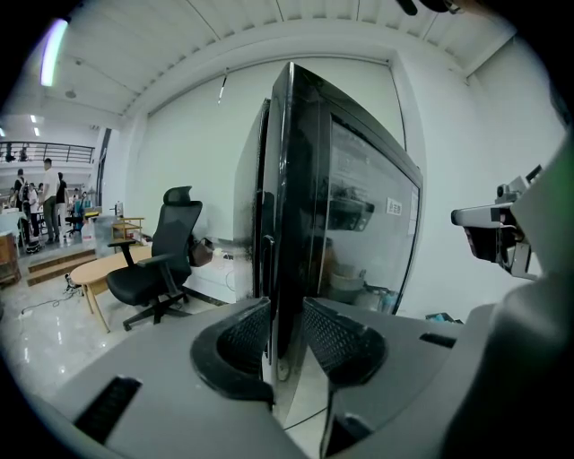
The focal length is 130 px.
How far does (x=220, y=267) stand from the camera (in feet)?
3.555

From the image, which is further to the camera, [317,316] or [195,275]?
[195,275]

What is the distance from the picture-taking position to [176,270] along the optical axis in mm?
857

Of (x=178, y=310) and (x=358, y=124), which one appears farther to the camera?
(x=178, y=310)

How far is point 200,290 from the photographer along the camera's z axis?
45.05 inches

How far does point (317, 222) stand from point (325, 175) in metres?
0.037

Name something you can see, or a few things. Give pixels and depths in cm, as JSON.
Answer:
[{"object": "black office chair", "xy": [162, 260], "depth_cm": 59.5}]

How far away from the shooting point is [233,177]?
1.106 meters

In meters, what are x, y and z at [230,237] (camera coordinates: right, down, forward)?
(-0.506, 0.057, 1.185)

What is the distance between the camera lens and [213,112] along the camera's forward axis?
1.051 metres

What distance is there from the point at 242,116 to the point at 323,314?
1.505 meters

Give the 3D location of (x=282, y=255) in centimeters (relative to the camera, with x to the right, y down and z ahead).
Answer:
(-0.2, 1.6, 9.1)

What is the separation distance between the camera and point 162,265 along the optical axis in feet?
1.980

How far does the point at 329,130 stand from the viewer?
0.094m

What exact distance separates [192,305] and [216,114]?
193.6cm

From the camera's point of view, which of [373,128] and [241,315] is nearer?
[241,315]

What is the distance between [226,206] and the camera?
1.155 meters
